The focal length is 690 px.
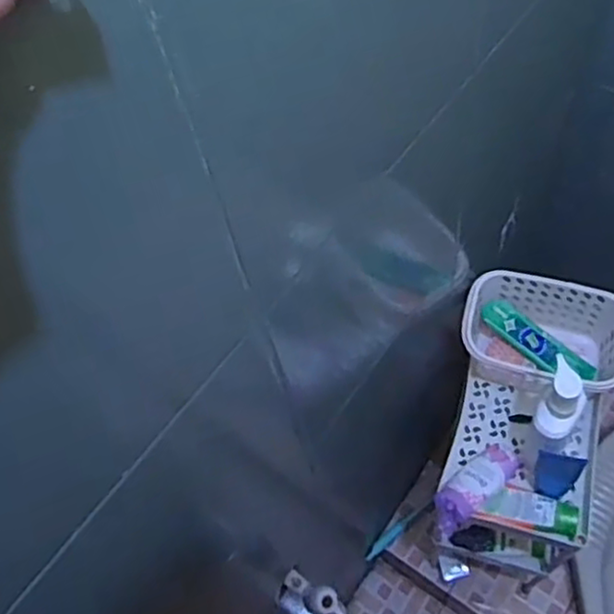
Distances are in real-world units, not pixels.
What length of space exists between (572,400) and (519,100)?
47.5 cm

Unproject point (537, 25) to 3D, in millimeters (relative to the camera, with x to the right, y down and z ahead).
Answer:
(335, -407, 930)

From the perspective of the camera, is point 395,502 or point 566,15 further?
point 395,502

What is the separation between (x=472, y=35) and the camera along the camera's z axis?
976mm

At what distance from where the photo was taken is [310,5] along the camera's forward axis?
3.283 ft

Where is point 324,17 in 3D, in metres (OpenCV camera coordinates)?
(0.029, -0.442, 1.010)

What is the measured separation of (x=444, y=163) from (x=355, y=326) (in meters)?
0.30

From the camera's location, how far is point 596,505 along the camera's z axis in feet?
4.52

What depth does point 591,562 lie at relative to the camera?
133.0 cm

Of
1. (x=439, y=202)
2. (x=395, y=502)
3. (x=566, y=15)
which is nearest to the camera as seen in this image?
(x=566, y=15)

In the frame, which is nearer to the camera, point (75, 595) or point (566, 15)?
point (566, 15)

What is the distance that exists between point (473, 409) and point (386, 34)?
58.8 centimetres

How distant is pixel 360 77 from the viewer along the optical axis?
3.431ft

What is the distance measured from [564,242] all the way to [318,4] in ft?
2.74

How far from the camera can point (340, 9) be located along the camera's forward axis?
39.37 inches

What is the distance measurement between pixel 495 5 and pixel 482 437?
2.082 feet

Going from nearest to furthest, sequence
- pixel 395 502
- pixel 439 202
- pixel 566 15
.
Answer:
pixel 566 15 < pixel 439 202 < pixel 395 502

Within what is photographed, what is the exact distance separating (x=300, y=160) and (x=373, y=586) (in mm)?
978

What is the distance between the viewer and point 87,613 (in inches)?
47.49

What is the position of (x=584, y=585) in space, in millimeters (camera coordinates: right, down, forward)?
(533, 524, 1323)

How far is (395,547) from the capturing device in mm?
1455

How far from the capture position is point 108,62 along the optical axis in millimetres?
270

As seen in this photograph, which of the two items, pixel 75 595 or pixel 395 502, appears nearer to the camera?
pixel 75 595
